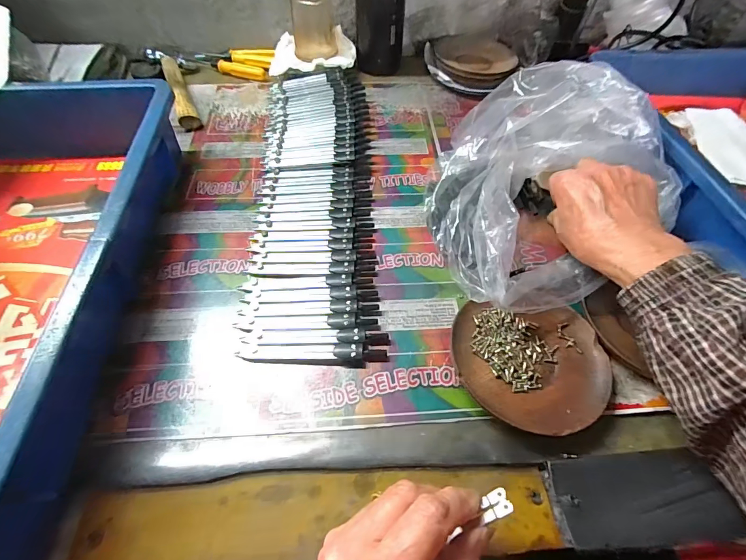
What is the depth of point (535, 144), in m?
0.274
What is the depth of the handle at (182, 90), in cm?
47.0
